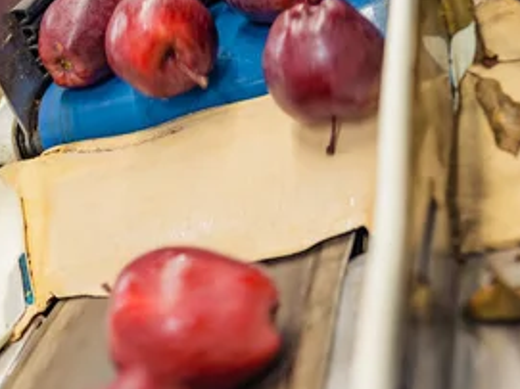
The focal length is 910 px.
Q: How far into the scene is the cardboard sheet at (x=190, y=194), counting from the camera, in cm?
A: 47.9 cm
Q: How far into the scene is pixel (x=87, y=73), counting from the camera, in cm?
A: 56.2 cm
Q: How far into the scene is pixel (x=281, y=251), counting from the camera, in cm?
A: 42.8 cm
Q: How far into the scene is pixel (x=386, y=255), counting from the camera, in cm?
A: 31.2 cm
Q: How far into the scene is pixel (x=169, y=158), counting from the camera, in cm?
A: 50.5 cm
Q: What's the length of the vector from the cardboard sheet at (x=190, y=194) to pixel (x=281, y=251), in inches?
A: 2.8 in
